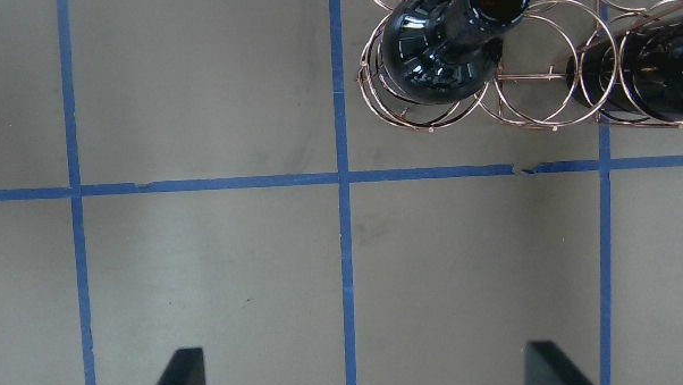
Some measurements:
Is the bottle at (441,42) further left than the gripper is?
no
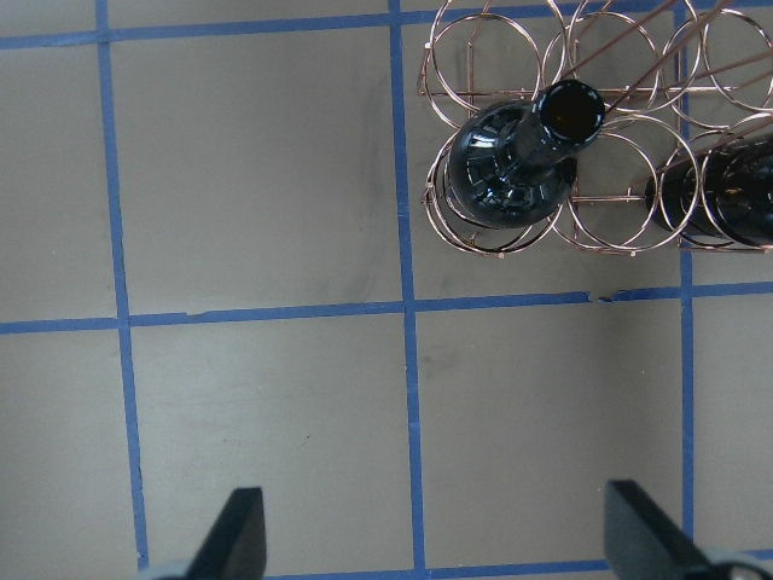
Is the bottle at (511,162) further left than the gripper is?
no
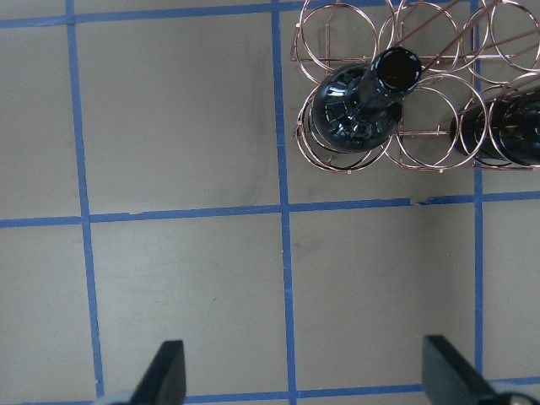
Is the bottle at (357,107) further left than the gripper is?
no
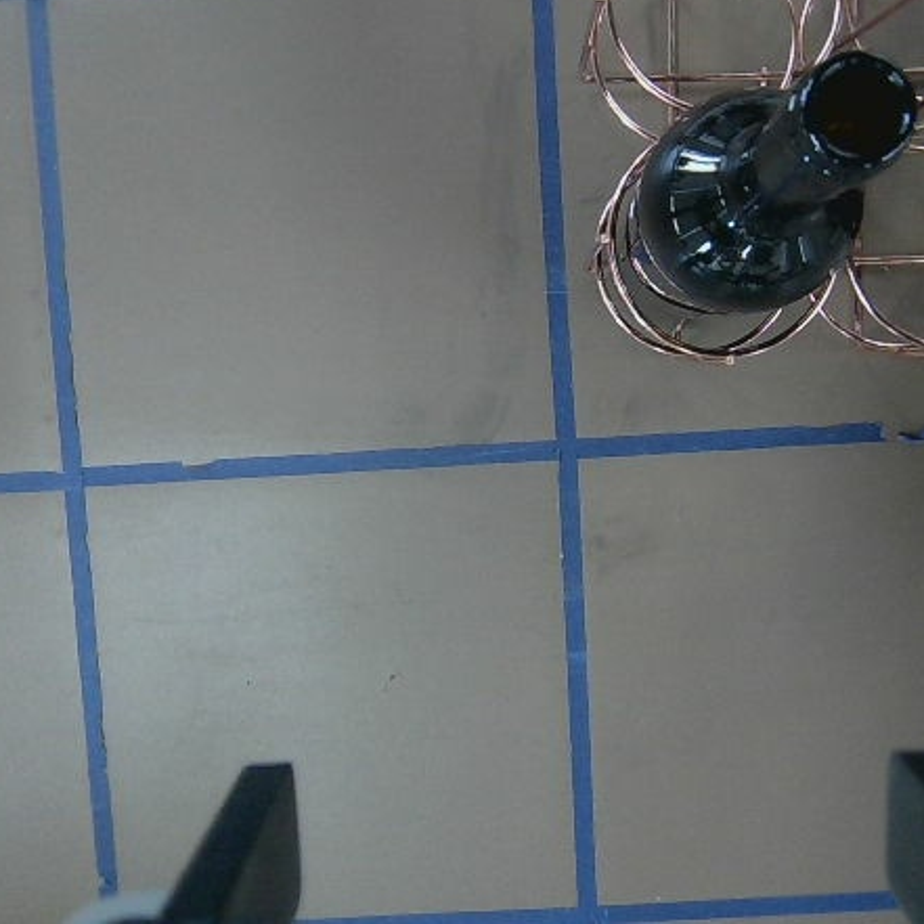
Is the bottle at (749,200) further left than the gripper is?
no
